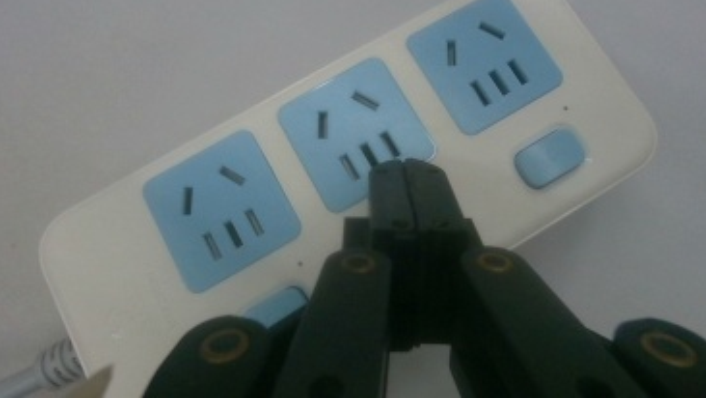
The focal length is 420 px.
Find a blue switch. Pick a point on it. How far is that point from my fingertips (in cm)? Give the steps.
Where the fingertips would meet: at (399, 190), depth ~ 11.2 cm
Blue switch: at (548, 159), depth ~ 11.2 cm
Ahead = object depth - fingertip depth = 11.2 - 11.2 = 0.0 cm
Right of the fingertips ~ 4.0 cm
Down from the fingertips ~ -0.8 cm
Distance = sqrt(ahead**2 + right**2 + down**2) = sqrt(0.0**2 + 4.0**2 + (-0.8)**2) = 4.1 cm
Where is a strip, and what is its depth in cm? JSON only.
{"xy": [151, 225], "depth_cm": 11.2}
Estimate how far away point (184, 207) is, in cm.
11.2
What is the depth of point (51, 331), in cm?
13.6
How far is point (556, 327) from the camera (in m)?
0.056
